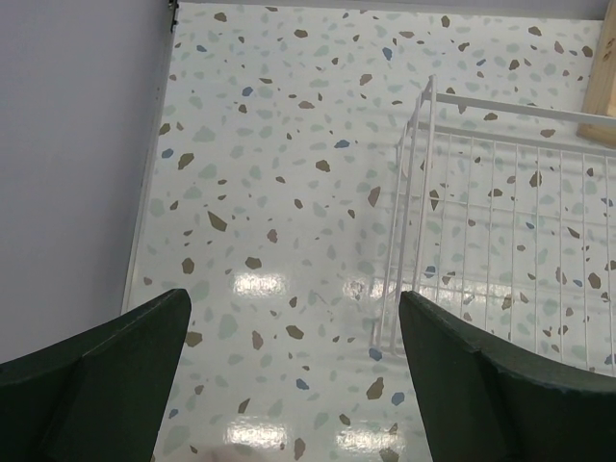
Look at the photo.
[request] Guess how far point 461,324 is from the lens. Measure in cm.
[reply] 10.5
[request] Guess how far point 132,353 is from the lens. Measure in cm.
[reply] 10.0
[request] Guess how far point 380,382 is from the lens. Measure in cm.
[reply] 40.8
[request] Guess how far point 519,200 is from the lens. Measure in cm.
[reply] 46.5
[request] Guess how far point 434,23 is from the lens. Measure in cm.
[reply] 53.0
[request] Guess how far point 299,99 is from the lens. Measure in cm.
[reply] 49.4
